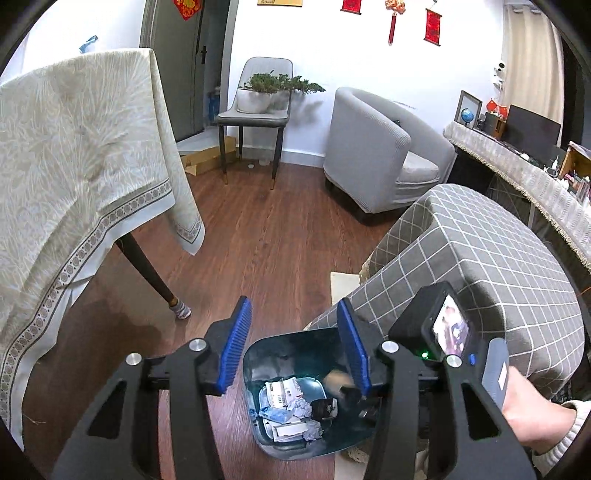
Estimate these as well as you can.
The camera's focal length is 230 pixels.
Point to a dark teal trash bin. Answer: x=259, y=355
Report the point-to-point distance between the checked-covered furniture located at x=480, y=258 and the surface at x=291, y=213. [centimetres] Answer: The direct distance between the checked-covered furniture located at x=480, y=258 and the surface at x=291, y=213 works out to 100.0 cm.
Range to the surface at x=224, y=211 (centimetres)? Answer: Along the camera's viewing axis, the surface at x=224, y=211 is 111.6 cm out.
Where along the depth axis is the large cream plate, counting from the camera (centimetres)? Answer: The camera can't see the large cream plate from here.
